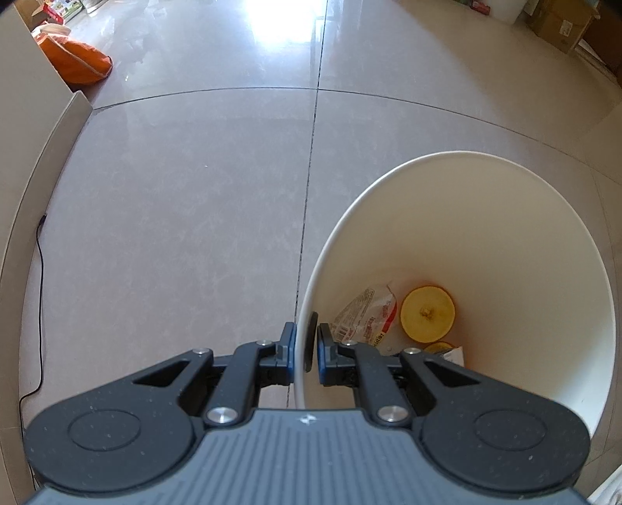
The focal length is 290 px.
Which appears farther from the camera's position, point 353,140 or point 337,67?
point 337,67

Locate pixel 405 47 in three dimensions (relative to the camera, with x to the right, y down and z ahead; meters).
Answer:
(0.251, -0.569, 0.581)

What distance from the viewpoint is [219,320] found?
0.383 metres

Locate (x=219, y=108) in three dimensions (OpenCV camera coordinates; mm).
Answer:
(-179, -302, 494)

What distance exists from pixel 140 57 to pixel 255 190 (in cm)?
63.2

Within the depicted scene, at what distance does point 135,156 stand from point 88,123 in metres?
0.256

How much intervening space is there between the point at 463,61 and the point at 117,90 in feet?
3.075

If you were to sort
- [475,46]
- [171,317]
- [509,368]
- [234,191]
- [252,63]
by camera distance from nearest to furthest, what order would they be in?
[509,368], [171,317], [234,191], [252,63], [475,46]

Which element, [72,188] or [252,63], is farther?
[252,63]

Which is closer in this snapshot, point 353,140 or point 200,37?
point 353,140

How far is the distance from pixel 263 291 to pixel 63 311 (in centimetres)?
38.3

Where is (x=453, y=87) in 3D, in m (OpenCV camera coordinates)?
(0.342, -0.419, 0.541)

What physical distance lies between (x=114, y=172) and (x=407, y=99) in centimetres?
61.1

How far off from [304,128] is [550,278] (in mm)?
444

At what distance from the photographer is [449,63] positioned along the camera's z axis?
57.4 cm

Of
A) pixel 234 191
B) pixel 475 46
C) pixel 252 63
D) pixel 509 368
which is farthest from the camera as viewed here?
pixel 475 46

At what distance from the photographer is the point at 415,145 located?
0.479m

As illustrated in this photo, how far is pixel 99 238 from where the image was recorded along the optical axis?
0.412 meters

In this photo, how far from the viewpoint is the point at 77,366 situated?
0.350m

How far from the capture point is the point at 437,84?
0.540 meters

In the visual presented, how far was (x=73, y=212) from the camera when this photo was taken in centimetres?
42.6

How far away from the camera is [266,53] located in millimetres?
551

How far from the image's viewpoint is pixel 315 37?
1.889 ft
